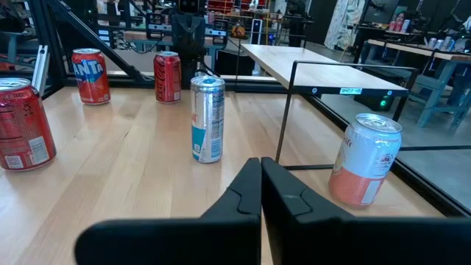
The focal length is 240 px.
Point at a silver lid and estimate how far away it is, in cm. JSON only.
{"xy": [380, 124], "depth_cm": 29.8}
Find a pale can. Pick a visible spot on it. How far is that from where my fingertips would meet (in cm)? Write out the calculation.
Where the fingertips would meet: pixel (258, 173), depth ≈ 10.9 cm
Pale can: pixel (370, 146), depth ≈ 29.0 cm
Forward = object depth - fingertip depth = 29.0 - 10.9 = 18.1 cm
Right of the fingertips ≈ 15.4 cm
Down from the fingertips ≈ -0.2 cm
Distance = sqrt(forward^2 + right^2 + down^2) = sqrt(18.1^2 + 15.4^2 + (-0.2)^2) = 23.8 cm
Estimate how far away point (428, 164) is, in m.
2.12
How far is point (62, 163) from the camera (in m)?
0.37
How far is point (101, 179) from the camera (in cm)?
34.3
